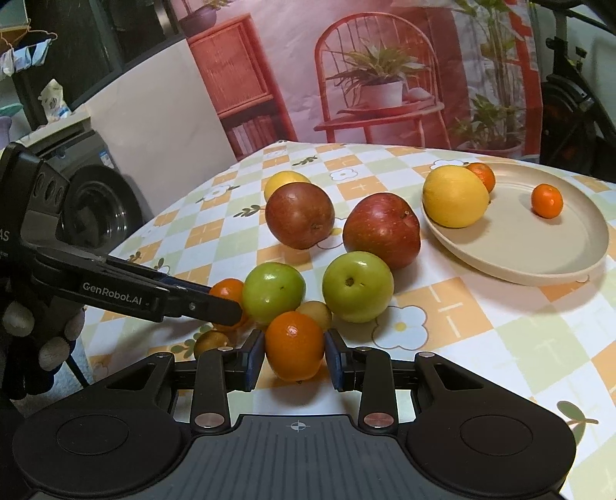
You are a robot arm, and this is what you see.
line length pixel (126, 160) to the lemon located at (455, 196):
1.413 m.
